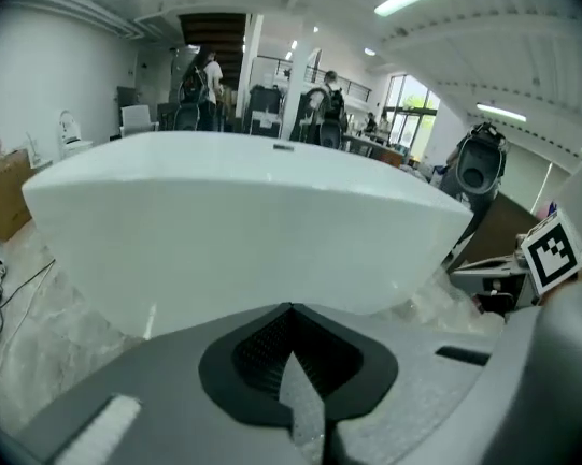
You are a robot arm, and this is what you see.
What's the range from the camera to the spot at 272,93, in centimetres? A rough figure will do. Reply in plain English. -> The spot at 272,93 appears at a camera distance of 228 centimetres.
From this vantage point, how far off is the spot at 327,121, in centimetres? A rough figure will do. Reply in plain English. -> Looking through the camera, the spot at 327,121 is about 194 centimetres away.
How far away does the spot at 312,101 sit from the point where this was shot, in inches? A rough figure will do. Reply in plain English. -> The distance between the lens and the spot at 312,101 is 74 inches.
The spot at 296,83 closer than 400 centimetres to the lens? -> Yes.
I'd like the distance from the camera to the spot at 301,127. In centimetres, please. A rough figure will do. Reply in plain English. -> From where the picture was taken, the spot at 301,127 is about 230 centimetres away.
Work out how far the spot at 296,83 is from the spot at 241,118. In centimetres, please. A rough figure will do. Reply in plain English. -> Measured in 3D, the distance from the spot at 296,83 to the spot at 241,118 is 116 centimetres.
